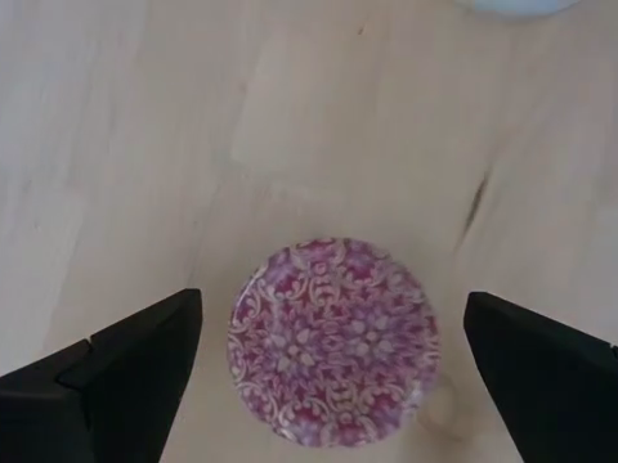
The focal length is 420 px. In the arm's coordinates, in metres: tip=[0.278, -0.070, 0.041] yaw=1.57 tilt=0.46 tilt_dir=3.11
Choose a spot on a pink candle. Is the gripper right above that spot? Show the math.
Pink candle: pixel (334, 338)
Where the gripper would land: (330, 307)
Gap right in the picture ≈ 0.001 m
Gap up in the picture ≈ -0.009 m
Picture right, in the arm's axes = (cos(yaw), sin(yaw)) = (cos(1.57), sin(1.57)) = (0.001, 1.000)
Picture up, in the arm's axes = (-sin(yaw), cos(yaw)) = (-1.000, 0.001)
Move = gap right × picture right + gap up × picture up = 0.001 × (0.001, 1.000) + (-0.009) × (-1.000, 0.001) = (0.009, 0.001) m
Goal = tip + move = (0.278, -0.070) + (0.009, 0.001) = (0.287, -0.069) m
Length of the move = √(0.009² + 0.001²) = 0.009 m
Lined up (within 0.02 m)? 0.009 < 0.02, so yes
